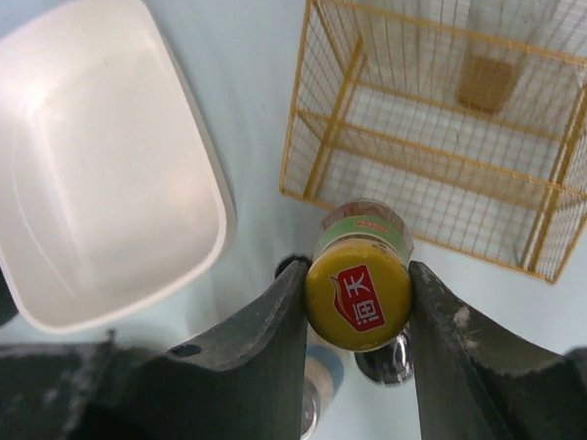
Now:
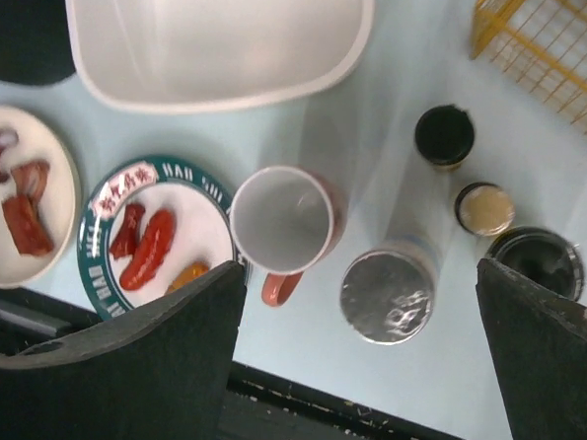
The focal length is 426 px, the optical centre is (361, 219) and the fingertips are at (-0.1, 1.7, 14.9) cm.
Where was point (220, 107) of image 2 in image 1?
[148, 300]
